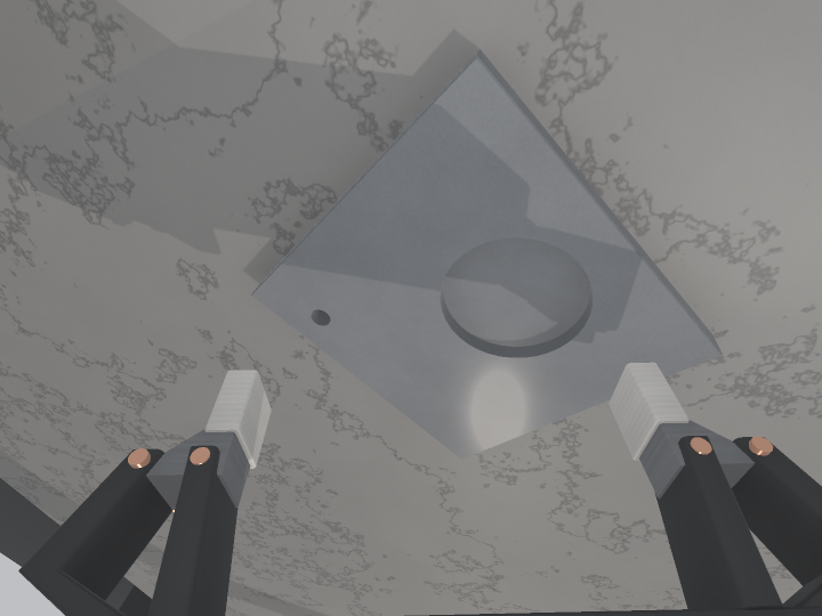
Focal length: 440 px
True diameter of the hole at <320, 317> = 0.8 cm
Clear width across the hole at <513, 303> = 5.2 cm
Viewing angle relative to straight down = 39 deg
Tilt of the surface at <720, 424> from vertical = 90 deg
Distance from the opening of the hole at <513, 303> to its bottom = 0.6 cm
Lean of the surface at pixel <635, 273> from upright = 90 deg
